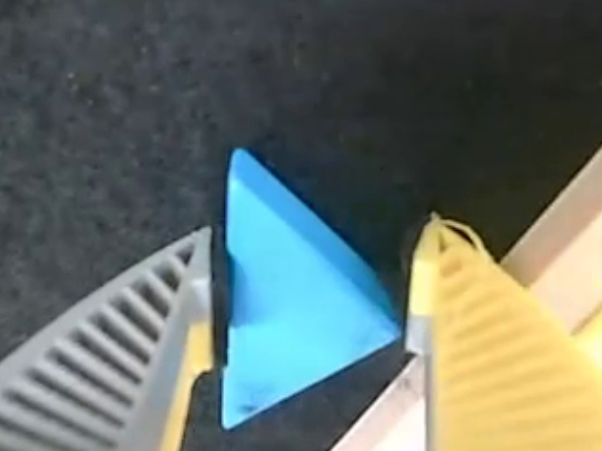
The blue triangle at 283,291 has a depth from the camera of 4.3 in.
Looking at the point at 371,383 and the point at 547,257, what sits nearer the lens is the point at 547,257.
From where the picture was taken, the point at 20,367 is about 3.8 in away.
